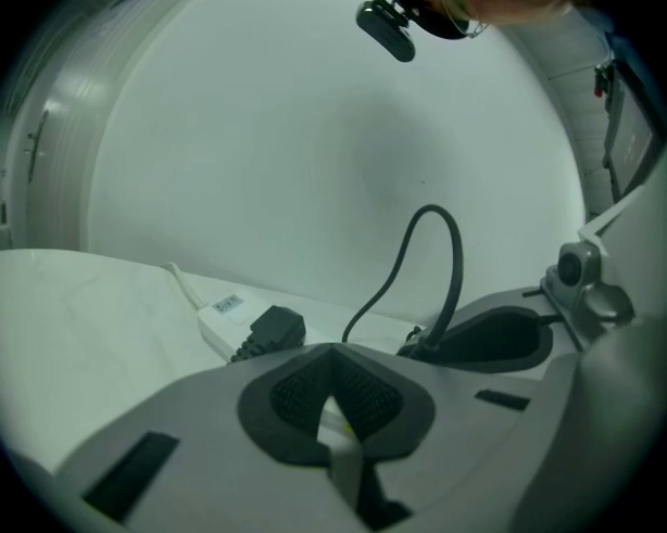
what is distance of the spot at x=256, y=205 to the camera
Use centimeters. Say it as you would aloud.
twenty-three centimetres
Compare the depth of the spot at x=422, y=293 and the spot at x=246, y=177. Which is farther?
the spot at x=422, y=293
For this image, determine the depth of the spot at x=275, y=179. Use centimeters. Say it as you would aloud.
twenty-two centimetres
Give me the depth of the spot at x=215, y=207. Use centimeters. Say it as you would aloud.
twenty-four centimetres
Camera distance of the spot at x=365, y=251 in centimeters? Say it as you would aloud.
twenty-six centimetres
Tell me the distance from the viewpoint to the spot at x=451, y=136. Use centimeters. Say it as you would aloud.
twenty centimetres
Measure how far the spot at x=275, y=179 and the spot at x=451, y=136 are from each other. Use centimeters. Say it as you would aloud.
thirty centimetres
